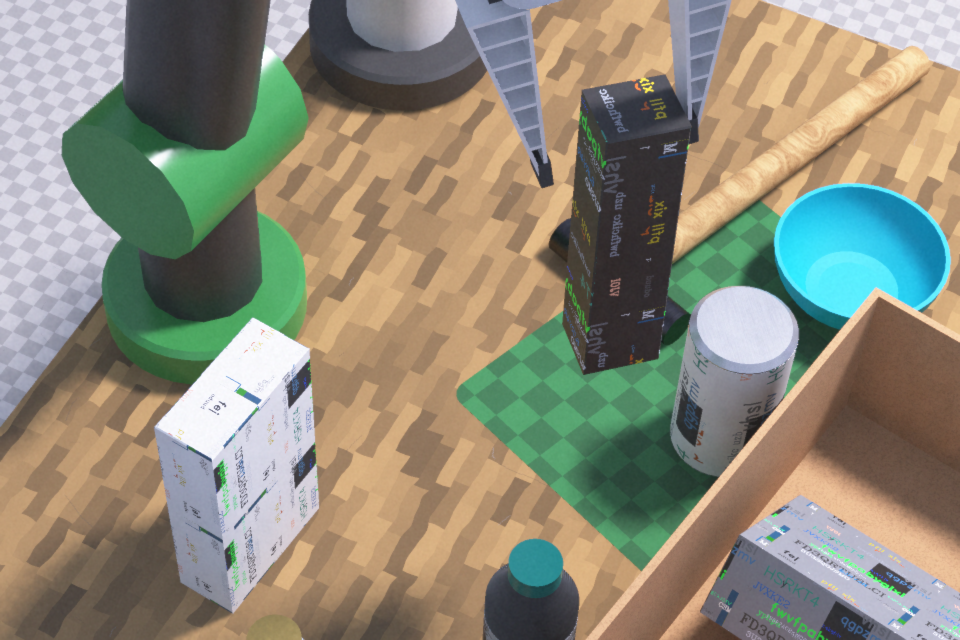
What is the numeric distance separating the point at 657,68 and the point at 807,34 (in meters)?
0.12

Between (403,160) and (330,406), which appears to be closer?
(330,406)

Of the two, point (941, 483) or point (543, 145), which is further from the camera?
point (941, 483)

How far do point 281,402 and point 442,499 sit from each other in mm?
179

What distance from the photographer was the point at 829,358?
4.070 feet

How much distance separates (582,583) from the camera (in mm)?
1277

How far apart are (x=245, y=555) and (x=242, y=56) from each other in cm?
29.7

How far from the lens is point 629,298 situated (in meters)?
1.08

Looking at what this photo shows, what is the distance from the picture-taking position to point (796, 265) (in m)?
1.42

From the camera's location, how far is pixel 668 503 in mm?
1314

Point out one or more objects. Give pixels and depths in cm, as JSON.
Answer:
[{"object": "can", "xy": [731, 374], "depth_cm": 123.4}, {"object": "bottle", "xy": [531, 596], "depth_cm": 113.3}]

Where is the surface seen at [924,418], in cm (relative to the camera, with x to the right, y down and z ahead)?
(28.2, 6.2, 131.6)

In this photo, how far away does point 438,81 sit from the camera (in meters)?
1.49

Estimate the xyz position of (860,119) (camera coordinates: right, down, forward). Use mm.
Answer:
(274, -145, 1497)

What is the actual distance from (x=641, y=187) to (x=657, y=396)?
0.36m

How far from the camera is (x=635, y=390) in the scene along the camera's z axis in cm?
136.6

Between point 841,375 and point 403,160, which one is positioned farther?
point 403,160

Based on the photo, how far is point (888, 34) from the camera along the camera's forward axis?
242.5 cm
